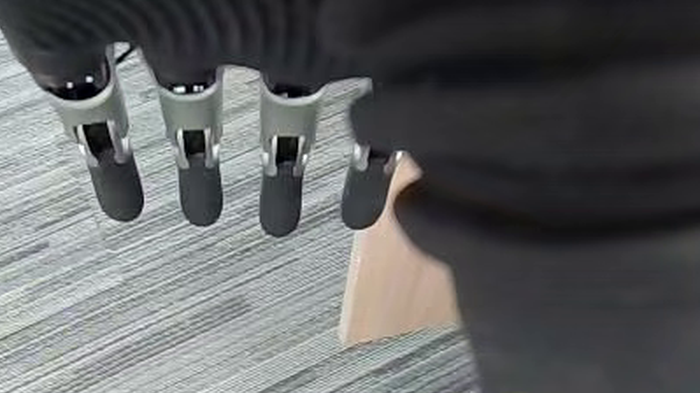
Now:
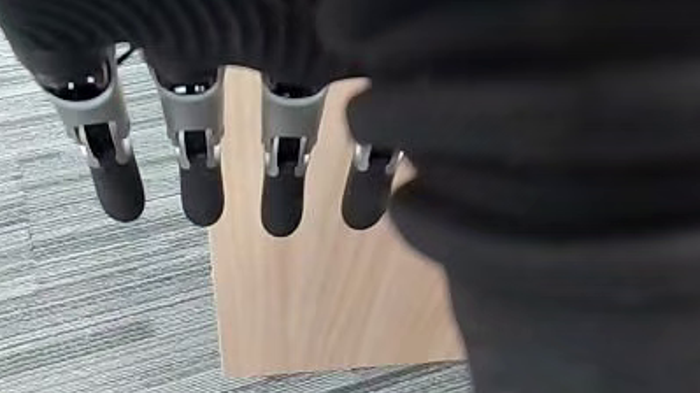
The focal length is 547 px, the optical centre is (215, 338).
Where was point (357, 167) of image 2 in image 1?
on the gripper
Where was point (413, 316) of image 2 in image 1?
hidden
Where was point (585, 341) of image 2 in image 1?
on the gripper
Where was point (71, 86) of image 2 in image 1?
on the gripper
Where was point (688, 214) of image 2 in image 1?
on the gripper
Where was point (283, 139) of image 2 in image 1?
on the gripper
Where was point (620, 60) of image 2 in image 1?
on the gripper
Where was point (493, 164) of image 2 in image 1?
on the gripper
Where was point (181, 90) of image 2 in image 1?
on the gripper
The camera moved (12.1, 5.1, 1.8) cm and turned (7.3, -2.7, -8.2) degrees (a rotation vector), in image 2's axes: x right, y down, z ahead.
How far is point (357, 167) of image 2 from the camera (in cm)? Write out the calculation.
In image 1: it moves with the camera, so can't triangulate
Depth by eye ≈ 13.7 cm
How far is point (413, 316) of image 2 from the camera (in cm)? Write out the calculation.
In image 1: hidden, so can't triangulate
Depth by eye ≈ 41.9 cm
